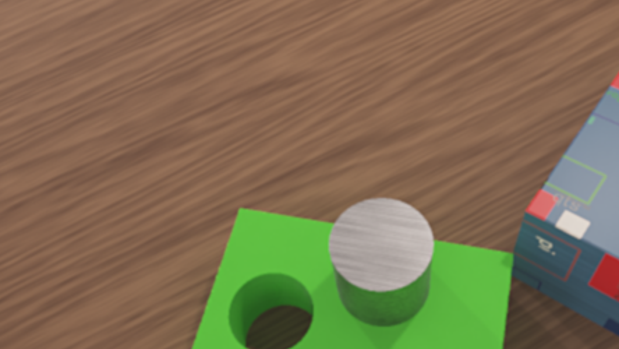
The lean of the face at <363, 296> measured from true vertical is 0°.
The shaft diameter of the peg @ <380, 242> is 1.9 in.
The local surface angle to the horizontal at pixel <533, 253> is 90°.
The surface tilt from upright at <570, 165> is 90°.
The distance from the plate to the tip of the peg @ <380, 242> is 1.8 in.
